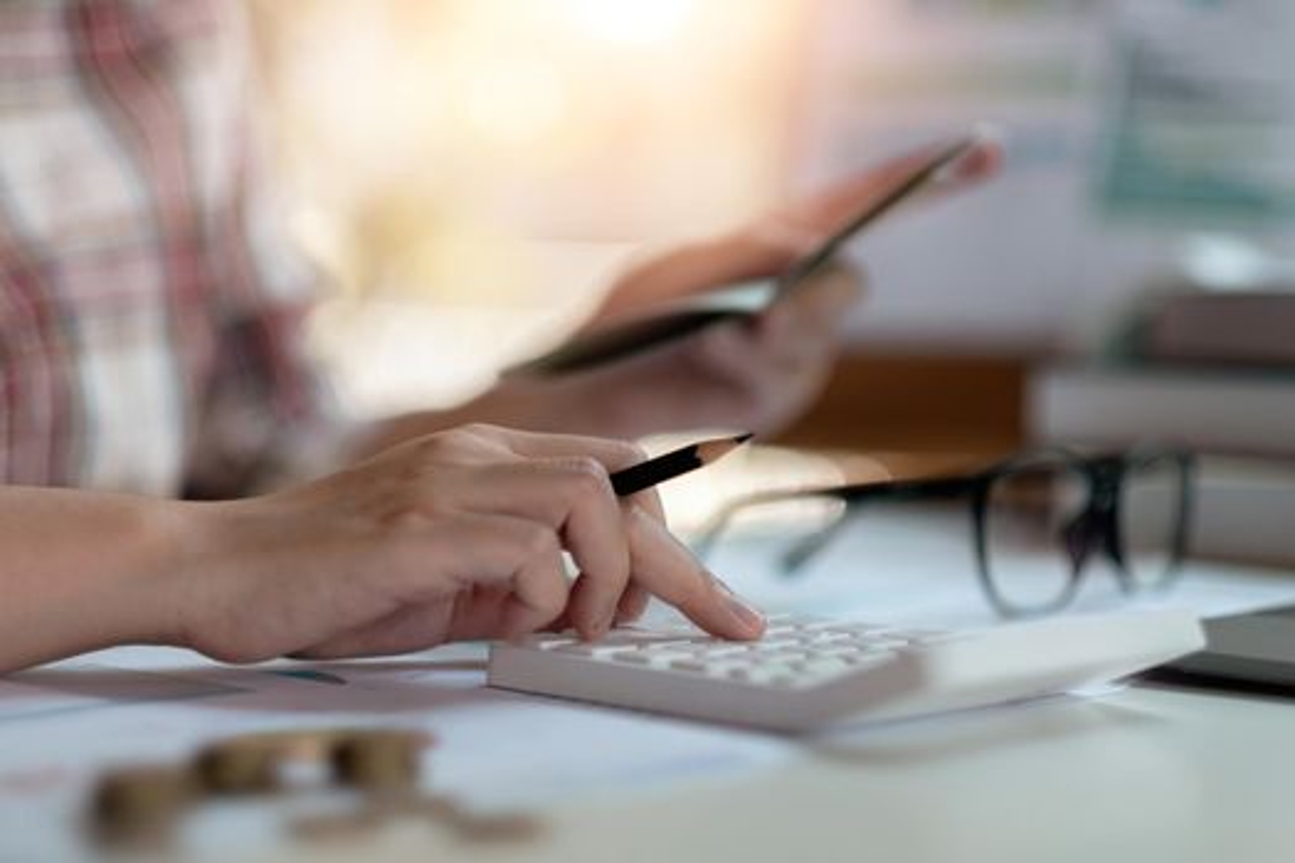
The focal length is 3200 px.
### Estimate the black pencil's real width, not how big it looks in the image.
0.2 in

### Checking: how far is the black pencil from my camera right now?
31.1 in

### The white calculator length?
6.6 in

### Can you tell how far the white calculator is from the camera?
29.6 in

